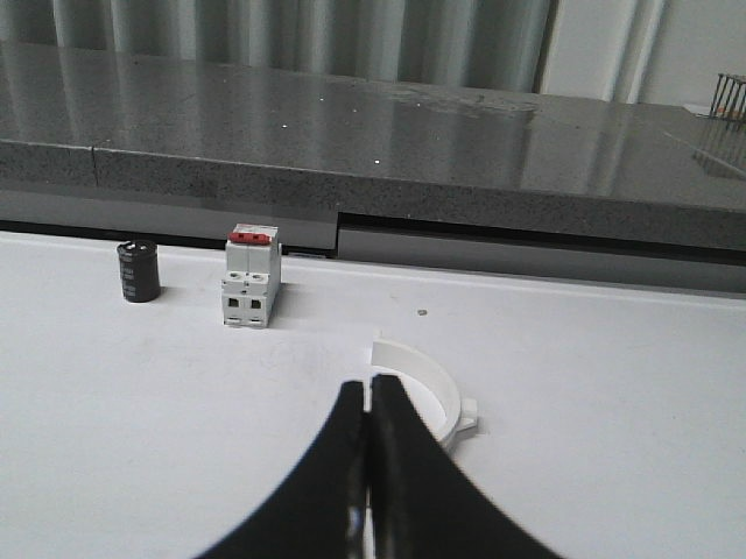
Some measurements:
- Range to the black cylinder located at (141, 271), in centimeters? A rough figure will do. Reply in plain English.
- From the viewpoint of this photo, the black cylinder located at (141, 271) is 47 cm away.
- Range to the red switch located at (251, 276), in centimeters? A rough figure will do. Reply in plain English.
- From the viewpoint of this photo, the red switch located at (251, 276) is 46 cm away.
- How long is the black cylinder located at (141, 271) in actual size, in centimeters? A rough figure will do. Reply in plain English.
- Physically, the black cylinder located at (141, 271) is about 5 cm in length.
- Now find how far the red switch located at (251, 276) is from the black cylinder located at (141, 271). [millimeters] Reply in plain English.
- The distance of the black cylinder located at (141, 271) from the red switch located at (251, 276) is about 93 mm.
